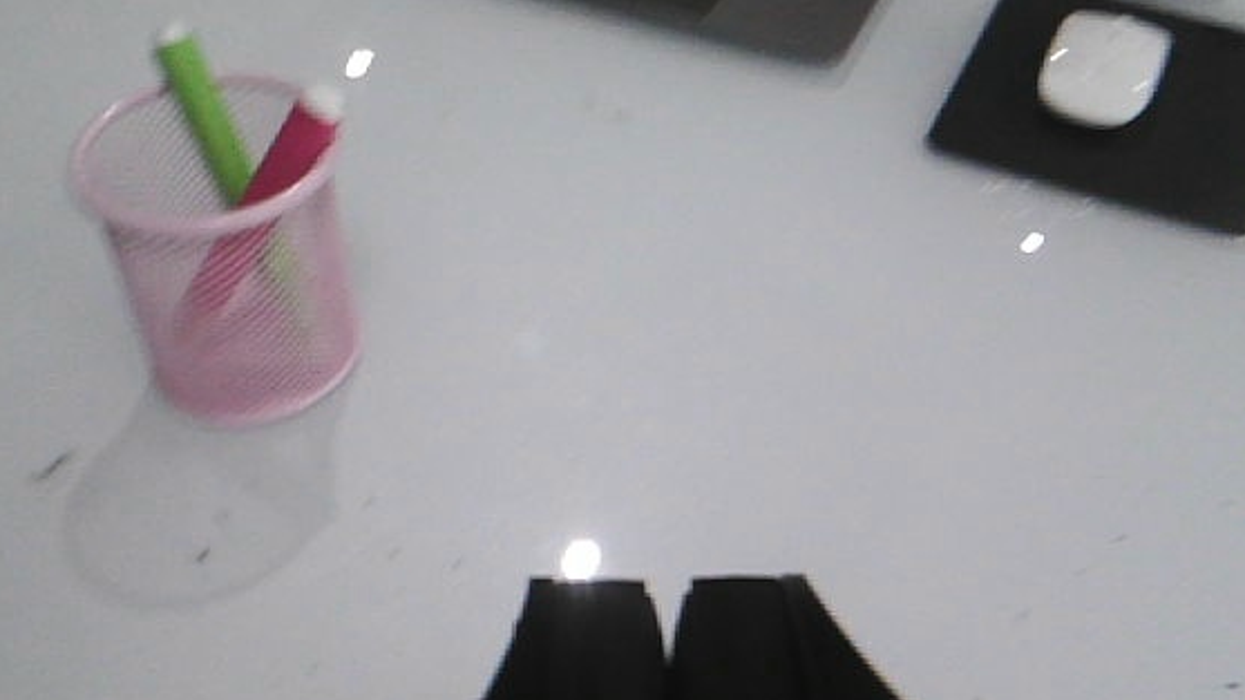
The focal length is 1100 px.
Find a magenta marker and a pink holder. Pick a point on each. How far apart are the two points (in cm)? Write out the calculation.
Magenta marker: at (307, 133), depth ≈ 38.2 cm
Pink holder: at (251, 356), depth ≈ 41.1 cm
Difference in the image plane ≈ 8.3 cm
Depth difference = 41.1 - 38.2 = 2.9 cm
Total distance = √(difference in the image plane² + depth difference²) = √(8.3² + 2.9²) = 8.8 cm
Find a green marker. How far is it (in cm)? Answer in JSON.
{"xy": [177, 52], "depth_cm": 39.8}
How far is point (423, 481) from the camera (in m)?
0.416
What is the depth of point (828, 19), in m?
0.650
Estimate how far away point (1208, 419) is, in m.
0.456
